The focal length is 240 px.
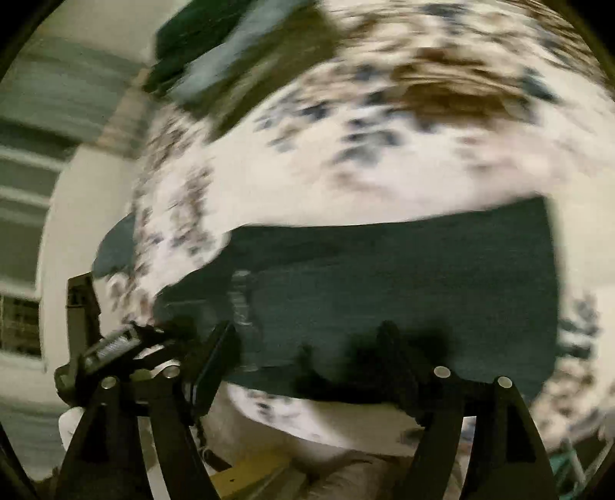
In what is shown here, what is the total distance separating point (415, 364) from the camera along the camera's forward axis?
75 millimetres

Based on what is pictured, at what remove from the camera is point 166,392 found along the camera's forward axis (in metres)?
0.059

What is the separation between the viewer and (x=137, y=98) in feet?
2.232
